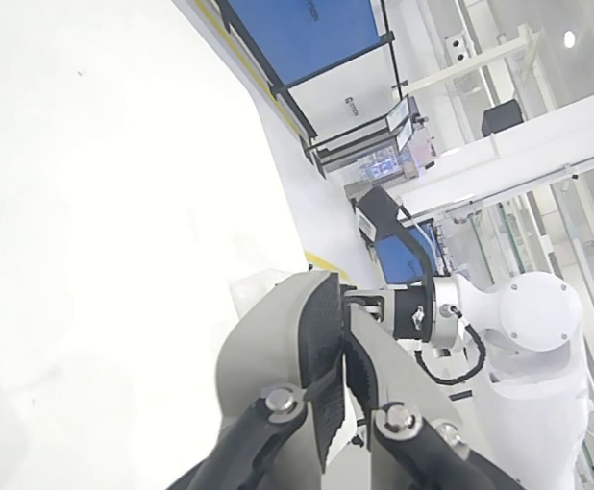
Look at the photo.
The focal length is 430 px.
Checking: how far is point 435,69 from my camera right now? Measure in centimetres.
443.0 cm or so.

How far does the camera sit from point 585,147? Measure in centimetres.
The camera is 293.5 cm from point 585,147.

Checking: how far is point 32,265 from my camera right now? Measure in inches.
Somewhere near 8.9 in.

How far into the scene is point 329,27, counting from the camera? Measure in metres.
I'd say 2.377 m.

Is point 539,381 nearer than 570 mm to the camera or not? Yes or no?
yes

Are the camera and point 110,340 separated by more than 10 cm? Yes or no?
yes

